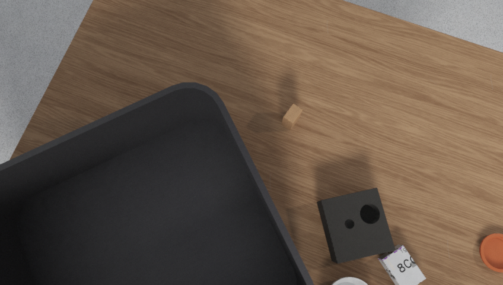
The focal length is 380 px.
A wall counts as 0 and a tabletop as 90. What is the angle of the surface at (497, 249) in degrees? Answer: 90°.
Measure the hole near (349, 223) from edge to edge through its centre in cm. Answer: 1.5 centimeters.
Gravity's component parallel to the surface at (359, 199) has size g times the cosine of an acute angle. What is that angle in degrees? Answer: 90°.
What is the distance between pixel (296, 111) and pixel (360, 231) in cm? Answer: 21.9 centimeters.
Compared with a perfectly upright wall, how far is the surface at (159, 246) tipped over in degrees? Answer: 90°.
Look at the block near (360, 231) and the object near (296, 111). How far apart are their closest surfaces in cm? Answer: 13.4 centimeters.
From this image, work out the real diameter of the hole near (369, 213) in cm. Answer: 3.2 centimeters.
